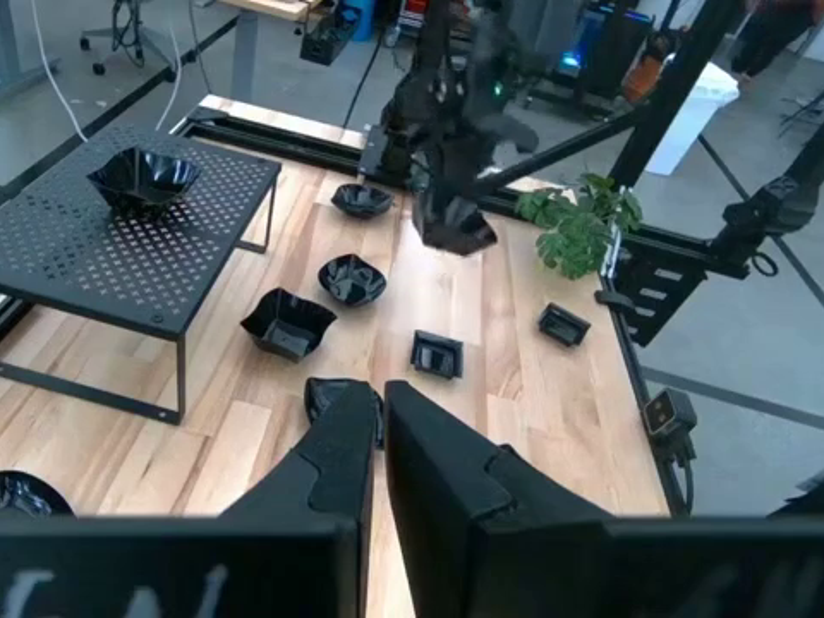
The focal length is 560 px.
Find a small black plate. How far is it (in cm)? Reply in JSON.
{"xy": [438, 351], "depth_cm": 67.3}
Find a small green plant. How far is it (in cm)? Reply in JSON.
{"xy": [575, 220], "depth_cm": 81.1}
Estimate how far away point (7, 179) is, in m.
2.17
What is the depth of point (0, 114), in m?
2.51
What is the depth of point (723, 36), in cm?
74.1
